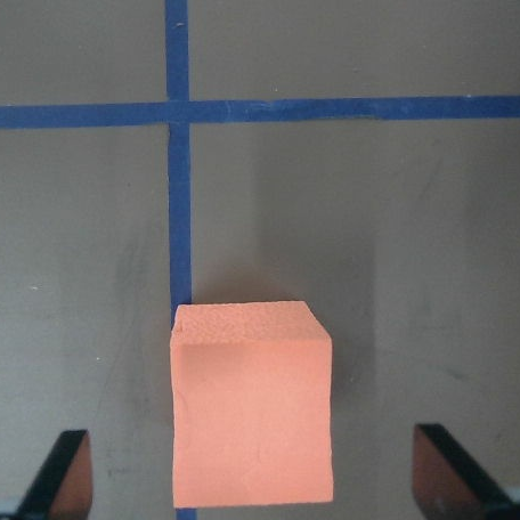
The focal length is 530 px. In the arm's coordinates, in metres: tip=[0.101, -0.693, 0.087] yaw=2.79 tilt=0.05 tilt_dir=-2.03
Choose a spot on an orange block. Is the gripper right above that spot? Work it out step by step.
Orange block: pixel (250, 363)
Where the gripper would land: (241, 401)
Offset right in the picture ≈ 0.003 m
Offset up in the picture ≈ 0.014 m
Picture right, in the arm's axes = (cos(yaw), sin(yaw)) = (cos(2.79), sin(2.79)) = (-0.939, 0.344)
Picture up, in the arm's axes = (-sin(yaw), cos(yaw)) = (-0.344, -0.939)
Move = offset right × picture right + offset up × picture up = 0.003 × (-0.939, 0.344) + 0.014 × (-0.344, -0.939) = (-0.008, -0.012) m
Target = tip + move = (0.101, -0.693) + (-0.008, -0.012) = (0.093, -0.705) m
Length of the move = √((-0.008)² + (-0.012)²) = 0.014 m
Lined up (within 0.02 m)? 0.014 < 0.02, so yes
